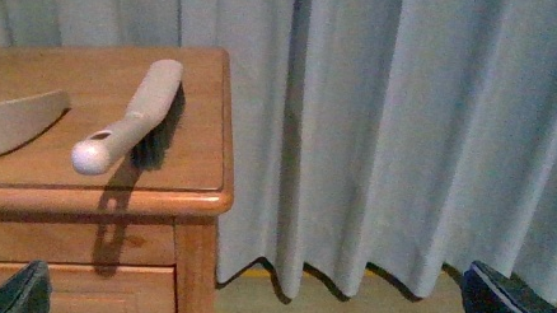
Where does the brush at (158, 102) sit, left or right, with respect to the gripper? Left
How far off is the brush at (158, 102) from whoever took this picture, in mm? 465 millimetres
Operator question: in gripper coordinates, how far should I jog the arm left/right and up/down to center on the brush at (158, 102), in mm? 57 millimetres left, then 113 millimetres down
